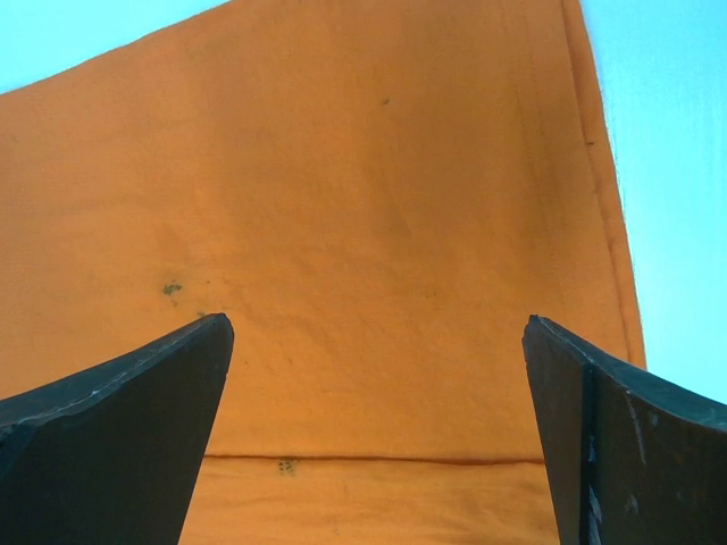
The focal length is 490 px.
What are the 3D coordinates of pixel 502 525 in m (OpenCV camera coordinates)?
(0.071, 0.129, 0.245)

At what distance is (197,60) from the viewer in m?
0.21

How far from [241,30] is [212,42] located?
0.01 meters

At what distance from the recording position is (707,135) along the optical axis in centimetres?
17.2

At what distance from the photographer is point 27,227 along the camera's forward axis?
0.27 metres

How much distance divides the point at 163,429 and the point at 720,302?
20.5cm

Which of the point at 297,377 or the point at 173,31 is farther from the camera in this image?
the point at 297,377

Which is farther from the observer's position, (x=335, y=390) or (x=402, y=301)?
(x=335, y=390)

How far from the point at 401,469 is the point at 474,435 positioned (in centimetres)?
4.4

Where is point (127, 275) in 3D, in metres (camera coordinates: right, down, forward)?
(-0.122, 0.001, 0.258)

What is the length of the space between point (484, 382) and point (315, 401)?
0.09 meters

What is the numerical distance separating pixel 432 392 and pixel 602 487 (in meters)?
0.15

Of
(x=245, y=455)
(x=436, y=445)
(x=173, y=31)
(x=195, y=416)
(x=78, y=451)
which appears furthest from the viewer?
(x=245, y=455)

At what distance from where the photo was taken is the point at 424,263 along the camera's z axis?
0.703 ft

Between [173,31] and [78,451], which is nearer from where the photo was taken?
[78,451]

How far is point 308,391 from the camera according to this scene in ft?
0.82

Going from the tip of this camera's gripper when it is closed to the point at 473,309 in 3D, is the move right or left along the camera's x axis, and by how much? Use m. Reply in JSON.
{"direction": "right", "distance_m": 0.046}

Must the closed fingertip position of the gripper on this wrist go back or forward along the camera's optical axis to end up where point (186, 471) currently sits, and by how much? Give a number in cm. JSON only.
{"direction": "back", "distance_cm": 2.6}

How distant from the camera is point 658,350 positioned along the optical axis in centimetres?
19.9

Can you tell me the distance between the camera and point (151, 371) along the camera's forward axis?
0.346ft

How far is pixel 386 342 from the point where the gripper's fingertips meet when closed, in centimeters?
8.4

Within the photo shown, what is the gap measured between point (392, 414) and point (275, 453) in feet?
0.24

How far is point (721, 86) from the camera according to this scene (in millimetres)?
166

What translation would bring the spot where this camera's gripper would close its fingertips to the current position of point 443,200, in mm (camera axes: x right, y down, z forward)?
(31, -48, 55)

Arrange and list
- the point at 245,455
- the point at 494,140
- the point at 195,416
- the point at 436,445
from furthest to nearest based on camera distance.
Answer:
1. the point at 245,455
2. the point at 436,445
3. the point at 494,140
4. the point at 195,416

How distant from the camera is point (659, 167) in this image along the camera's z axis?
179 millimetres

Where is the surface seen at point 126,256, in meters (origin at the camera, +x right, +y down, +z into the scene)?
(-0.121, -0.008, 0.255)
